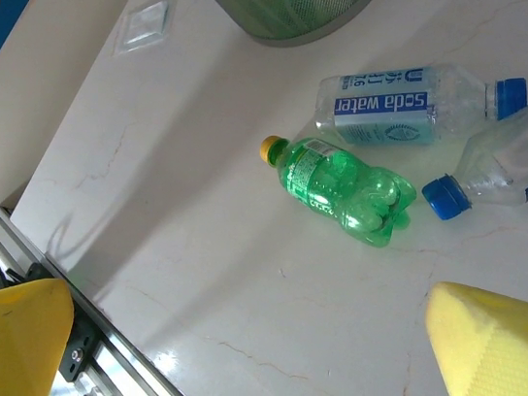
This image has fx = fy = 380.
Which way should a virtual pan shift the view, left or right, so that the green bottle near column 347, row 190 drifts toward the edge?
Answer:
left
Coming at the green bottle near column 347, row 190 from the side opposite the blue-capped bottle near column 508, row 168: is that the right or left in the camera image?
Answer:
left
